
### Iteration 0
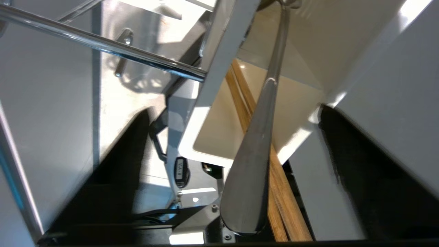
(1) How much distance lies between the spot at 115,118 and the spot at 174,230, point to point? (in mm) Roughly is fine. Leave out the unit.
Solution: 700

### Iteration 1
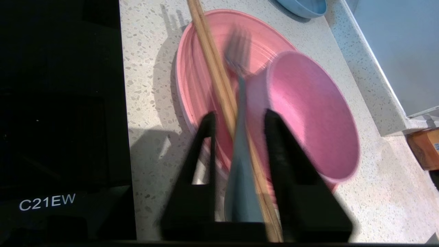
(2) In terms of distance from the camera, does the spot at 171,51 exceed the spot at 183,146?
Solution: yep
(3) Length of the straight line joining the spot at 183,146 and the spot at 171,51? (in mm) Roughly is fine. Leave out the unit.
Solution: 90
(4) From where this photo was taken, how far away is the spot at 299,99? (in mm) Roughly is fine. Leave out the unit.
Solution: 245
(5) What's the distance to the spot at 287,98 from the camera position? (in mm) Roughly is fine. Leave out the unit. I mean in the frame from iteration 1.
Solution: 248
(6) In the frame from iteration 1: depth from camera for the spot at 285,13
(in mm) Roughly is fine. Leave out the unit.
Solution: 365
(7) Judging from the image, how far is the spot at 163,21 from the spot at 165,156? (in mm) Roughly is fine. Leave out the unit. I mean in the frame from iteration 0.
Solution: 423
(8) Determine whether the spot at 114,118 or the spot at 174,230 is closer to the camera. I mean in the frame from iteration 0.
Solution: spot at 174,230
